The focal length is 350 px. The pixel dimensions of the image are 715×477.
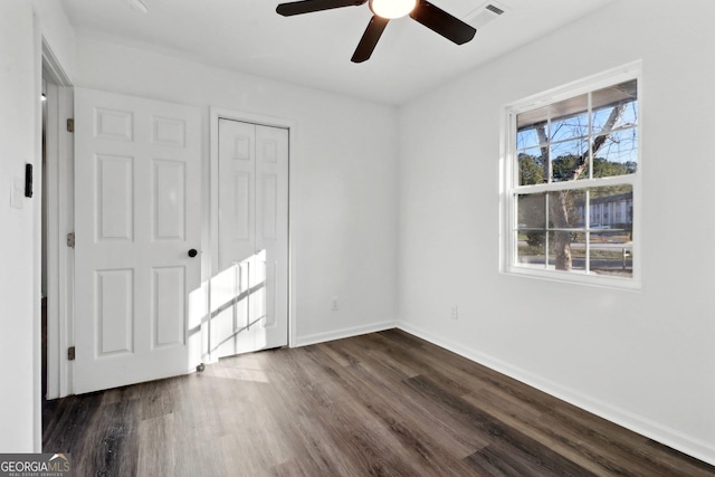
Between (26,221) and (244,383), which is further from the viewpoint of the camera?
(244,383)

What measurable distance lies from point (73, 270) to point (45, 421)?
3.09 feet

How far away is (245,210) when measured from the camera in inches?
124

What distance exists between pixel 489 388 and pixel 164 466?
2119mm

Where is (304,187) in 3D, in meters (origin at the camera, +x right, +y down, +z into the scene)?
(-0.53, -0.51, 3.46)

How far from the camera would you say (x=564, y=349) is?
8.00 ft

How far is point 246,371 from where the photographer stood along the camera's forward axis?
2.85 metres

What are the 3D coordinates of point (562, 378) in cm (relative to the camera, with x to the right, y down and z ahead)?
(144, 98, 245)

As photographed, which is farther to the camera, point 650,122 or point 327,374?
point 327,374

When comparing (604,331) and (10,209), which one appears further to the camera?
(604,331)

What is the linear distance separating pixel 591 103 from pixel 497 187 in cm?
84

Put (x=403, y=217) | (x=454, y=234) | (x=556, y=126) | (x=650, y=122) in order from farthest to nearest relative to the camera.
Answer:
(x=403, y=217), (x=454, y=234), (x=556, y=126), (x=650, y=122)

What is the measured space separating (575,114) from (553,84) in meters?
0.27

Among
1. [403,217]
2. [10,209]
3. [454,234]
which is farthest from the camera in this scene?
[403,217]

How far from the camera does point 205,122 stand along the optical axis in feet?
9.62

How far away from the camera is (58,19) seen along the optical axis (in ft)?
6.89

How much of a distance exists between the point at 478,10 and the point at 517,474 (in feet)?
8.68

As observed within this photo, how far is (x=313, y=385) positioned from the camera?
2602mm

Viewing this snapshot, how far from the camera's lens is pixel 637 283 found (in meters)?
2.10

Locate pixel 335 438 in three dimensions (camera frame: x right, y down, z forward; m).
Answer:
(-0.12, 1.13, 1.97)

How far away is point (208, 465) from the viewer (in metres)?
1.74

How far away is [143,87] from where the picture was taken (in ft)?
8.81

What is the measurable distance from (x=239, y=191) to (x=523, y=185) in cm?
243
